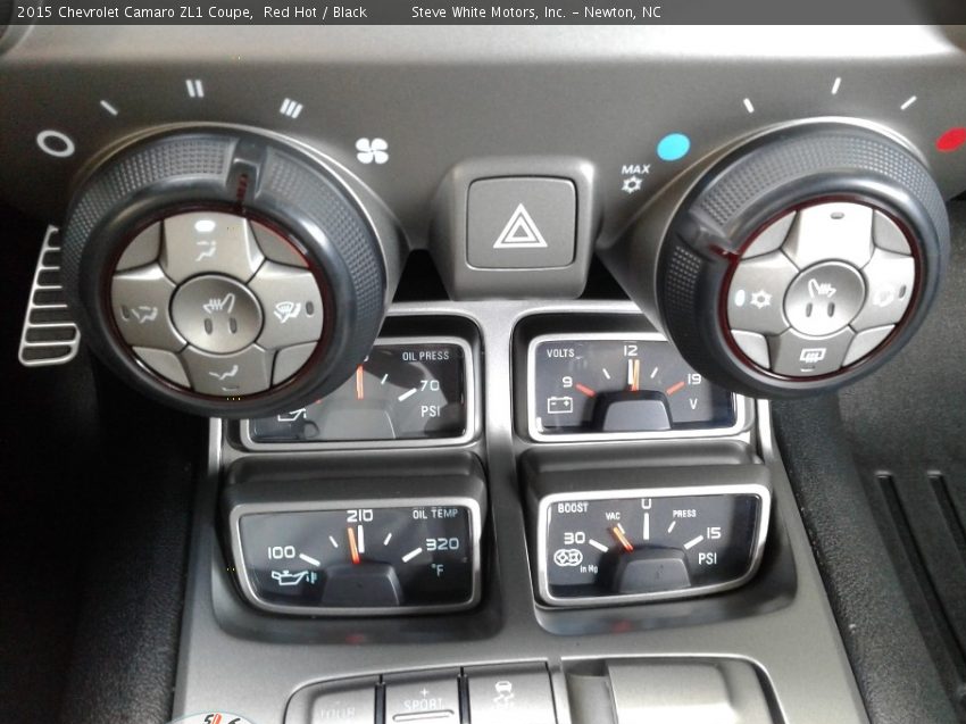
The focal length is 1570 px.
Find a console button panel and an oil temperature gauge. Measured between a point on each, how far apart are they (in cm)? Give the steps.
Console button panel: pixel (423, 715), depth ≈ 39.6 cm
Oil temperature gauge: pixel (361, 557), depth ≈ 42.6 cm
Difference across the image ≈ 4.1 cm
Depth difference = 42.6 − 39.6 = 3.0 cm
Straight-line distance = √(difference across the image² + depth difference²) = √(4.1² + 3.0²) = 5.1 cm
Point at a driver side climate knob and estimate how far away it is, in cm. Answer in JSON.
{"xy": [225, 271], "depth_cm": 34.3}
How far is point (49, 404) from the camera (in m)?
0.464
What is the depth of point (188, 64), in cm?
33.8
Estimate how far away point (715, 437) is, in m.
0.443
